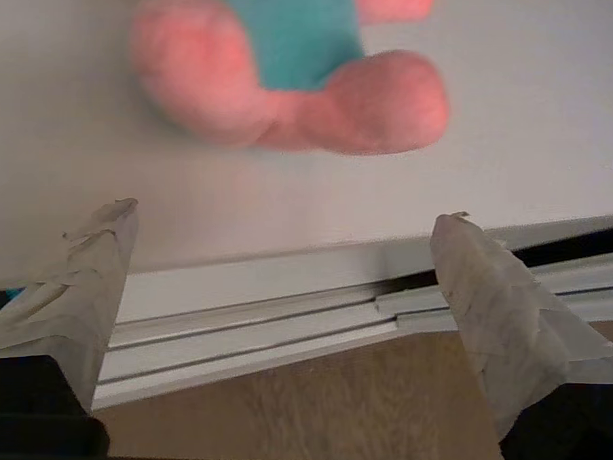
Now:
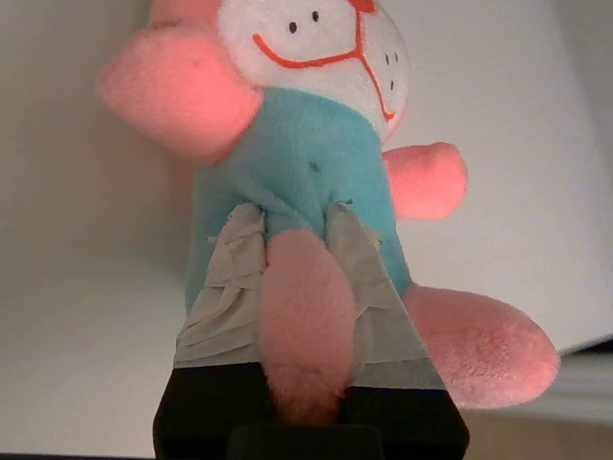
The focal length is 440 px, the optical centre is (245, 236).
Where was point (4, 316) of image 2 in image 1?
[68, 122]
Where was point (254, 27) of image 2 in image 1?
out of view
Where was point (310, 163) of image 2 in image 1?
out of view
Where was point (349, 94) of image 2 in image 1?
out of view
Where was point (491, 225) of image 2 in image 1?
[510, 95]
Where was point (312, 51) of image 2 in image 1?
out of view
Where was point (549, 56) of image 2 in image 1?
out of view
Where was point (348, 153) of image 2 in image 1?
out of view
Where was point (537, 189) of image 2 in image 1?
[563, 67]
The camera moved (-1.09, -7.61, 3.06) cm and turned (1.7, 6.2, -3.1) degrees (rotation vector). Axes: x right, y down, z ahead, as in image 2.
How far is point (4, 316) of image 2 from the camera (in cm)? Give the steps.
In image 1: (68, 122)
Lens distortion: small
With the camera's turn undone = (68, 122) rotated by (-1.7, -6.2, 3.1) degrees = (18, 119)
Parallax in y = 119 - 316 = -197 px
Pixels from centre = 119 - 236 = -117 px
Depth = (focal length * move down - pixels from centre * move ahead) / parallax = (440 * (-7.61) - (-117) * 3.06) / (-197) = (-3348.4 - (-358.02)) / (-197) = -2990.38 / (-197) = 15.2 cm
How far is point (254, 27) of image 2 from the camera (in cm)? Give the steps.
In image 1: out of view, so can't triangulate
Depth by eye: about 13.4 cm
